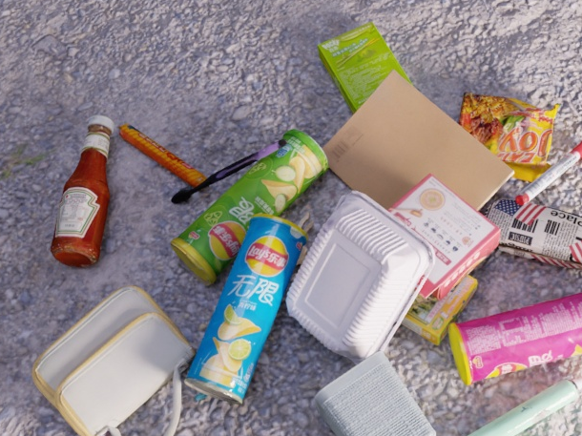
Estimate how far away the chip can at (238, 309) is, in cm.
99.6
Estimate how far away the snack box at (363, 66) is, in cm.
117.5
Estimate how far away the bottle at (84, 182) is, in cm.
111.4
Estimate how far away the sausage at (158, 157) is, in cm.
114.8
